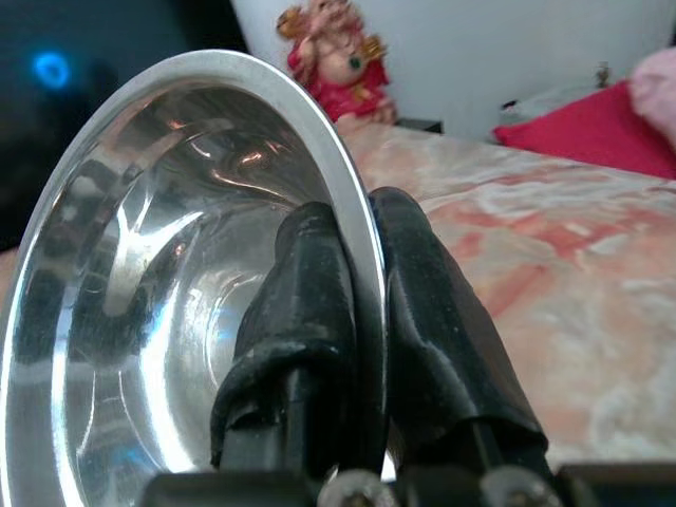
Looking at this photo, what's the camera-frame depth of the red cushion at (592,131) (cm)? 81.9
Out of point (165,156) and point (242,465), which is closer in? point (242,465)
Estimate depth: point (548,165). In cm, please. 46.5
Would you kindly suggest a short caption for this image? Black gripper holding a shiny metal dish
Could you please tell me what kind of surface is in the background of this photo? It looks like a bed covered with a sheet patterned in peach, orange and white.
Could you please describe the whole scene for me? Two black gripper fingers are pinching the rim of a shiny, round metal dish in the foreground. Behind it is what looks like a bed with a patterned sheet, with a red cushion and something pink on the right. A colourful figurine stands against a pale wall, and a dark surface with a blue glow is at the upper left.
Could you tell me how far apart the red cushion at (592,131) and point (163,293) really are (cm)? 90.4
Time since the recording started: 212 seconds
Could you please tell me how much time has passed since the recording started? 212 seconds
